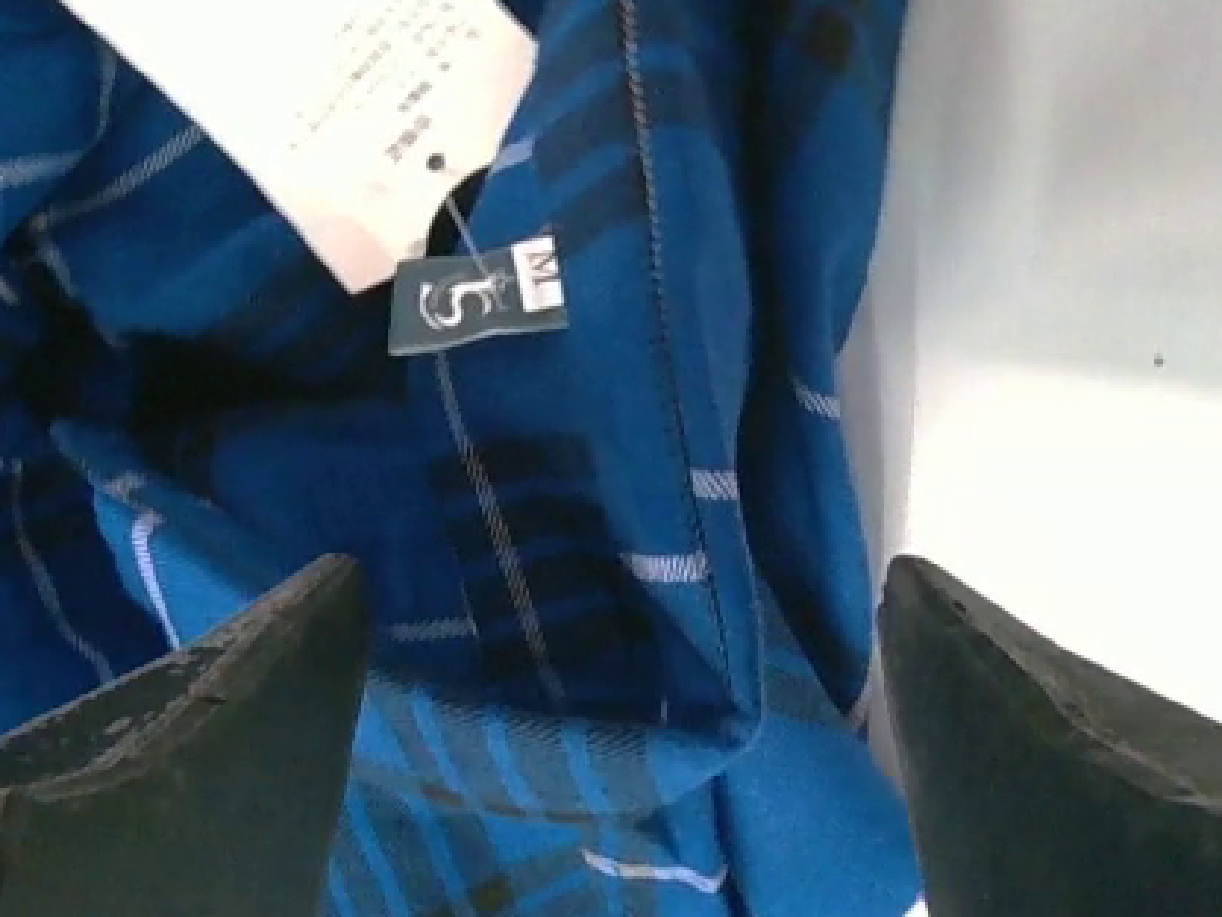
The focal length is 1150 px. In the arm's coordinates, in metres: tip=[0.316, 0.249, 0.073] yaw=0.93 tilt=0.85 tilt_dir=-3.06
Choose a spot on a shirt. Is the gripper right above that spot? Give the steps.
Shirt: at (33, 401)
Spot straight below the gripper: (797, 482)
Error right in the image ≈ -0.121 m
Error up in the image ≈ 0.007 m
Image right, in the arm's axes = (cos(yaw), sin(yaw)) = (cos(0.93), sin(0.93)) = (0.598, 0.802)
Image up, in the arm's axes = (-sin(yaw), cos(yaw)) = (-0.802, 0.598)
Move = error right · image right + error up · image up = -0.121 · (0.598, 0.802) + 0.007 · (-0.802, 0.598) = (-0.078, -0.093) m
Target = tip + move = (0.316, 0.249) + (-0.078, -0.093) = (0.238, 0.156) m
Distance to move = √((-0.078)² + (-0.093)²) = 0.121 m
Lined up (within 0.02 m)? 0.121 ≥ 0.02, so no
